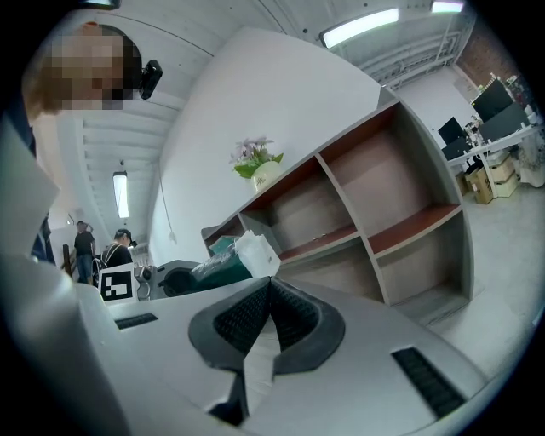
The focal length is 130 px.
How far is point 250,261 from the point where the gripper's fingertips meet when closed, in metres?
0.076

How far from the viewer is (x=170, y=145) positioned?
113.9 centimetres

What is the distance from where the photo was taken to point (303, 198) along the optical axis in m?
0.451

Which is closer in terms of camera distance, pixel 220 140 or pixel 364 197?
pixel 364 197

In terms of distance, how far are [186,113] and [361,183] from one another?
4.964ft

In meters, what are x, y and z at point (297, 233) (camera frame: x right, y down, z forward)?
(0.094, 0.069, 0.475)

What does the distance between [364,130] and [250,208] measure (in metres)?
0.420

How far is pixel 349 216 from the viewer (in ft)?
1.229

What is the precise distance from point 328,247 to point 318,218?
5.91 inches

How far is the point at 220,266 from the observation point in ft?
0.575

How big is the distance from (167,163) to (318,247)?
1.766 m

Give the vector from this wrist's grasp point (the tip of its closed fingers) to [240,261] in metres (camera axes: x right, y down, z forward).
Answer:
(-0.038, 0.012, 0.066)

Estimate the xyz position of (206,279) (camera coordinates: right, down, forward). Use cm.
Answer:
(-10.5, 10.3, 17.9)

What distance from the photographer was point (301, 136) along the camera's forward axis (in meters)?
0.420

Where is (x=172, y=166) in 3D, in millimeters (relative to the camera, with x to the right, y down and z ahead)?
(-1058, -516, 1109)

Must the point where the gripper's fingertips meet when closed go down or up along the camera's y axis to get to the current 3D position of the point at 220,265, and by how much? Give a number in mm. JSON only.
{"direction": "down", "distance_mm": 21}

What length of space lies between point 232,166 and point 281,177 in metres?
0.392

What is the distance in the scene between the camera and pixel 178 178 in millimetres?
1023

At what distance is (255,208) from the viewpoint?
483mm

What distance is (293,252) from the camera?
41.2 cm

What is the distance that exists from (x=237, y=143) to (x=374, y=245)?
19.35 inches

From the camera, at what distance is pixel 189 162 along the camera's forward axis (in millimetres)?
880

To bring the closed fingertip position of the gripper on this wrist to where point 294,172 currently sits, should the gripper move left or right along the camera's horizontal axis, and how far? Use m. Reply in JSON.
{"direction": "right", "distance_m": 0.065}

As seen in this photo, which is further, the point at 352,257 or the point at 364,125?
the point at 352,257

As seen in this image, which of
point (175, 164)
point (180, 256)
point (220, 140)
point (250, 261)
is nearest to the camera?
point (250, 261)

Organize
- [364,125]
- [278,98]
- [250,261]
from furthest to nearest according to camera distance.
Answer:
[278,98], [364,125], [250,261]

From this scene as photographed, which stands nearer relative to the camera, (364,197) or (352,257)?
(364,197)
